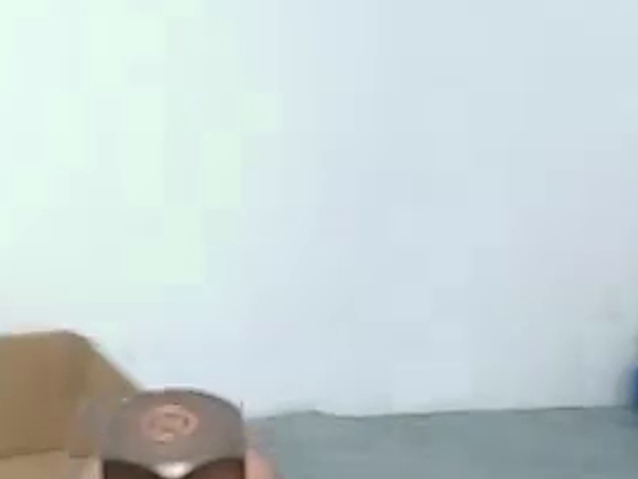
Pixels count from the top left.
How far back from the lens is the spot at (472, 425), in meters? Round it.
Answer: 0.68 m.
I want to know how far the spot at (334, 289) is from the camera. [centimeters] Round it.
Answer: 63 cm.
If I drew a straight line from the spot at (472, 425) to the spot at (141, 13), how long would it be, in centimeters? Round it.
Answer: 33 cm.
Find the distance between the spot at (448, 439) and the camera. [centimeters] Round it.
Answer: 66 cm.
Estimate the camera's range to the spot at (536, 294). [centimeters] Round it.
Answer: 70 cm.
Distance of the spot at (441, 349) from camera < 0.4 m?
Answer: No.
